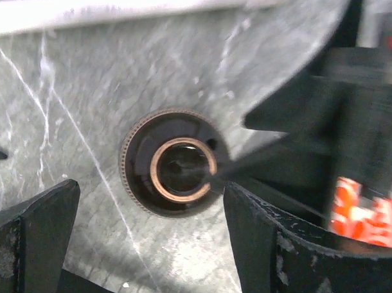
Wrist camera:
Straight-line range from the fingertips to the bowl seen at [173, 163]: 81 millimeters.
